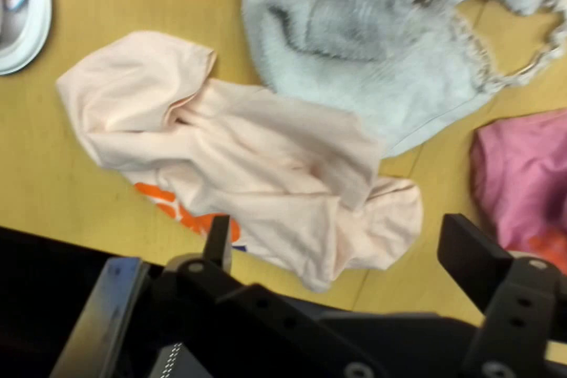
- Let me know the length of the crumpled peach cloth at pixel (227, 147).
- 361 millimetres, roughly.
